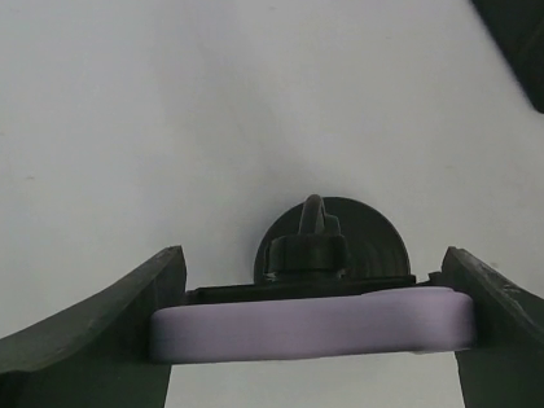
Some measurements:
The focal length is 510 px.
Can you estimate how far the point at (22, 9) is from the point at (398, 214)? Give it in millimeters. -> ~390 millimeters
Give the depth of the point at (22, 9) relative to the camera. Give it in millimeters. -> ~485 millimeters
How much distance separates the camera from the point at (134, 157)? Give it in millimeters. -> ~440 millimeters
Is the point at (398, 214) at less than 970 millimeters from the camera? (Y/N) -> Y
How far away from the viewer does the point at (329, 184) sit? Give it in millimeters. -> ~420 millimeters
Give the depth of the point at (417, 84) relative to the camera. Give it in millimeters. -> ~435 millimeters
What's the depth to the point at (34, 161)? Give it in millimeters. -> ~446 millimeters
